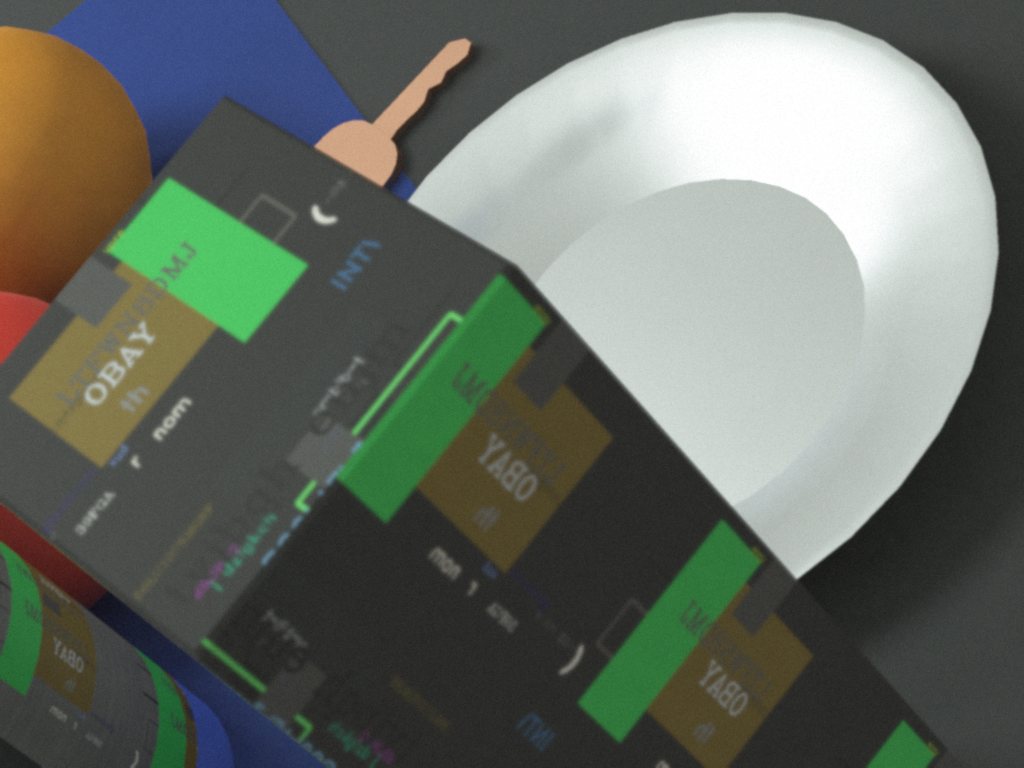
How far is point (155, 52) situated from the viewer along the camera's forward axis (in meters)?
0.844

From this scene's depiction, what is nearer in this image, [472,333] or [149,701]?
[472,333]

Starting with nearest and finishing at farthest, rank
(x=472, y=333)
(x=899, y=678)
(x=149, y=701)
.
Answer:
(x=472, y=333)
(x=899, y=678)
(x=149, y=701)

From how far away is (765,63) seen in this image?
716 millimetres

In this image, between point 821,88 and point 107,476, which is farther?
point 821,88

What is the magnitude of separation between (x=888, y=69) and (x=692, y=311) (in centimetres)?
6.8

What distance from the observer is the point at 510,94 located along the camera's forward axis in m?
0.773

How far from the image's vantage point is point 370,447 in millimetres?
420

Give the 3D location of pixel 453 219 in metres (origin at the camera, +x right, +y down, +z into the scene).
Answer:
(-0.013, -0.038, 0.739)

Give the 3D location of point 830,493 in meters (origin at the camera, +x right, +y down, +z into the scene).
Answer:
(0.064, 0.022, 0.649)

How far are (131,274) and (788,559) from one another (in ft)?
0.718

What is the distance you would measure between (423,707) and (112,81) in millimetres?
371

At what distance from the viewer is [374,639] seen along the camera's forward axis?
435 millimetres

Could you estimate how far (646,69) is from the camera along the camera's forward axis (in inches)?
28.81

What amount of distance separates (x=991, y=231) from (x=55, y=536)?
0.906ft

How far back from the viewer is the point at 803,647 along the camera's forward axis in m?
0.499

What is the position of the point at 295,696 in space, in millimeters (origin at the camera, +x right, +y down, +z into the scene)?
(-29, 42, 430)

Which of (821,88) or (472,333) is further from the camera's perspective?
(821,88)

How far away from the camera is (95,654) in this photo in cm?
66.7

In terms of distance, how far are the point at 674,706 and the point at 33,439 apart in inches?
4.16

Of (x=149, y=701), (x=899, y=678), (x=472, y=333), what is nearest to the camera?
(x=472, y=333)

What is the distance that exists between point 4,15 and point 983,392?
342mm

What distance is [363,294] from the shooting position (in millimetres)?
434
